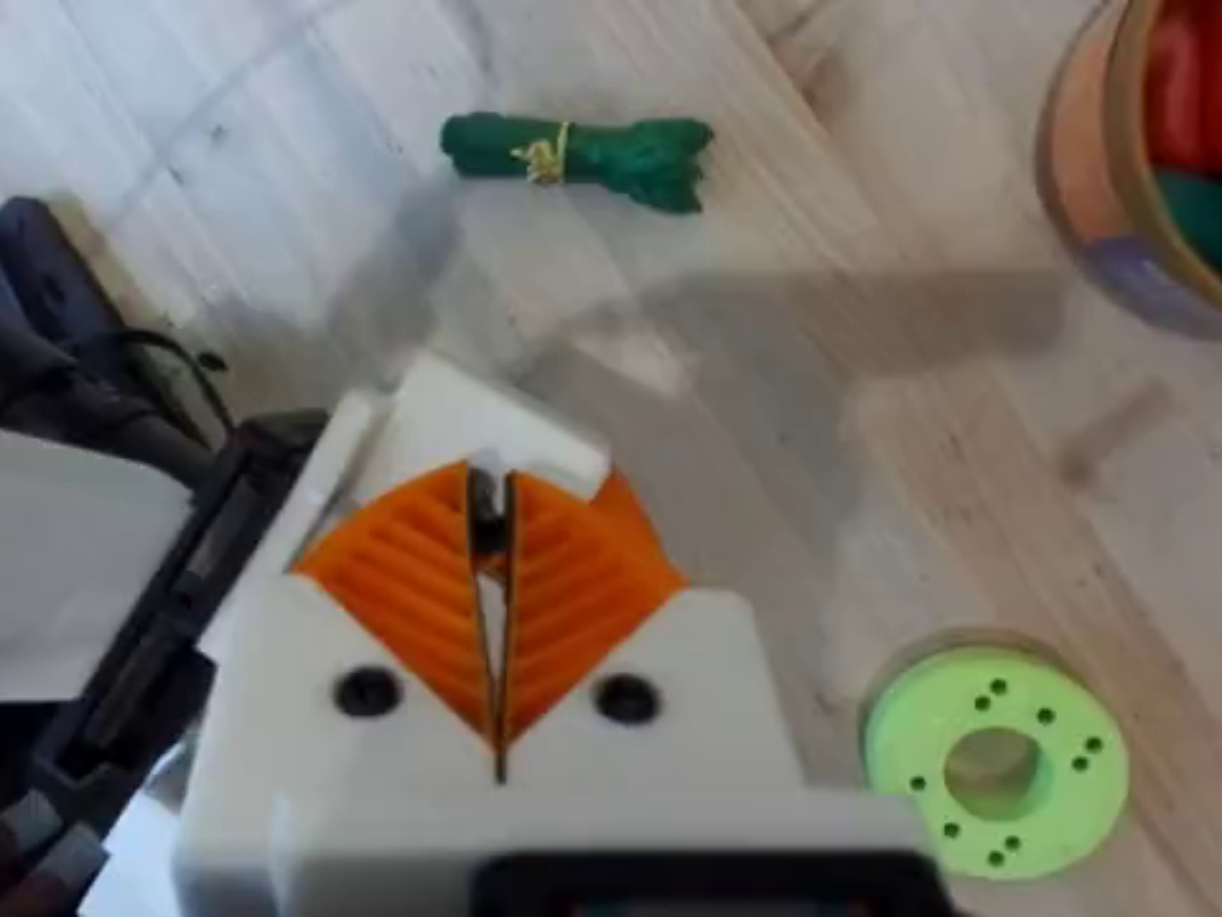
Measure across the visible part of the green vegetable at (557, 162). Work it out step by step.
Physical size ~ 9.7 cm
Edges: (448, 159), (700, 166)
Size in the image = sqrt((700 - 448)**2 + (166 - 159)**2) = 252 px
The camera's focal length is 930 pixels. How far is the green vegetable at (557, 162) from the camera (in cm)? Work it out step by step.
Depth = focal length * physical size / size in the image = 930 * 9.7 / 252 = 35.8 cm
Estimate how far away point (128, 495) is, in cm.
21.1
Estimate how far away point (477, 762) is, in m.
0.10
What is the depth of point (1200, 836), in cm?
36.1
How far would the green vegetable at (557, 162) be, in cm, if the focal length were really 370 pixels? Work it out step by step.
Depth = focal length * physical size / size in the image = 370 * 9.7 / 252 = 14.2 cm
